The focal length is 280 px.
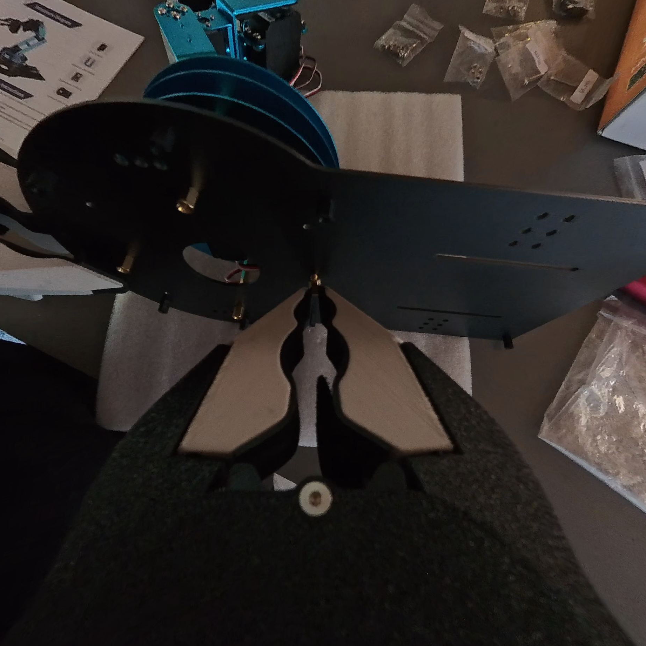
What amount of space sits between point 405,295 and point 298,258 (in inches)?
2.64

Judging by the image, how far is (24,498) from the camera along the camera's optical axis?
0.550ft

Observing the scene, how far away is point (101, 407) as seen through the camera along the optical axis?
214 millimetres

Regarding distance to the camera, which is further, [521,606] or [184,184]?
[184,184]

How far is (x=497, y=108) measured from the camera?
25.8 centimetres

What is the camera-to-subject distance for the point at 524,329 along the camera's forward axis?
0.648 ft

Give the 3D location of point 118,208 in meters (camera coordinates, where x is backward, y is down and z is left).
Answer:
(-0.115, -0.048, 0.085)

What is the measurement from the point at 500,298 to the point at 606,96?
0.26 meters

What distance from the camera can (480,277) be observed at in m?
0.14

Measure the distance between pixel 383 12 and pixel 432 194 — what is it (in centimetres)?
32.7

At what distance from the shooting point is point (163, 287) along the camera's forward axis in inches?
6.98

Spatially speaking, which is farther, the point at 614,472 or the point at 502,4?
the point at 502,4

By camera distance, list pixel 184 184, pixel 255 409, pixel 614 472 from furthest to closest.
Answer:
pixel 614 472 → pixel 184 184 → pixel 255 409

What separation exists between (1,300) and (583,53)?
570 mm

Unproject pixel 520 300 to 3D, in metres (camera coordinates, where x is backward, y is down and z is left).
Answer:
(-0.162, -0.013, -0.112)

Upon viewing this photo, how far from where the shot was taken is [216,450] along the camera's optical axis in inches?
2.51

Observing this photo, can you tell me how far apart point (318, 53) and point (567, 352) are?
0.35 meters

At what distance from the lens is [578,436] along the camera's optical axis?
0.20 m

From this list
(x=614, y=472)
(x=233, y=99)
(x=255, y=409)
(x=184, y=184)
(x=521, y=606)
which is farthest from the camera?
(x=614, y=472)

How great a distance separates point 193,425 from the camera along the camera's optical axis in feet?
0.23

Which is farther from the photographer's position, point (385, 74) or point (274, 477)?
point (385, 74)

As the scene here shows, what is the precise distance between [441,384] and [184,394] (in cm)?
7.1

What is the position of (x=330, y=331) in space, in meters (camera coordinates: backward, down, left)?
(-0.103, 0.003, -0.003)
